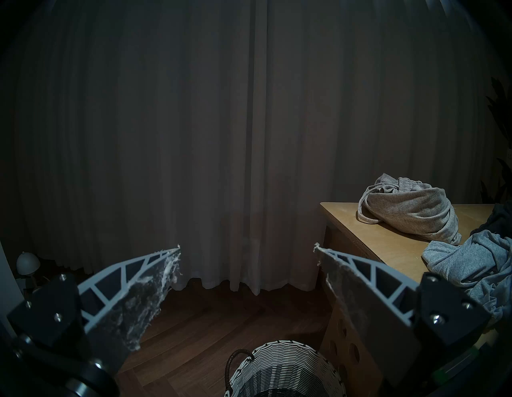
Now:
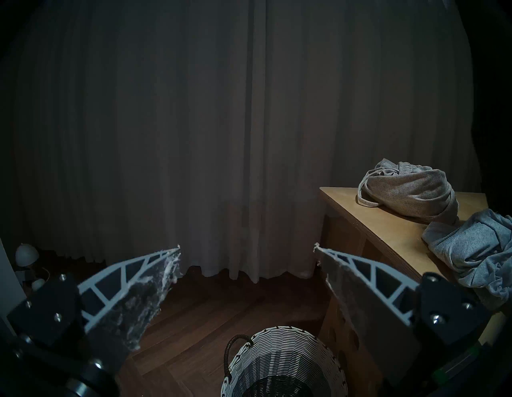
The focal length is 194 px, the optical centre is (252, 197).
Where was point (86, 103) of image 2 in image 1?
[89, 114]
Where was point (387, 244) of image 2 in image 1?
[386, 264]
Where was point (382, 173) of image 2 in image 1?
[381, 189]
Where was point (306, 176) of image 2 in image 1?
[307, 187]
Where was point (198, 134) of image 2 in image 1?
[200, 146]
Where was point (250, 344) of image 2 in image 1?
[251, 358]
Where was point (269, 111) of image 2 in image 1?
[270, 124]
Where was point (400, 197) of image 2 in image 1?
[400, 215]
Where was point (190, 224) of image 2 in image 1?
[191, 235]
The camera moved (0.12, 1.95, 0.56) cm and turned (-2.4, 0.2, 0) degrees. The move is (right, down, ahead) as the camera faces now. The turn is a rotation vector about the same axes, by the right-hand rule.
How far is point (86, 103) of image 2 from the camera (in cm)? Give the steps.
Same point in image 1: (89, 114)
Lens distortion: too large to triangulate
Estimated depth ≈ 92.3 cm
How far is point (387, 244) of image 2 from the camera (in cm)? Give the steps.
Same point in image 1: (386, 264)
Lens distortion: too large to triangulate
Estimated depth ≈ 26.3 cm
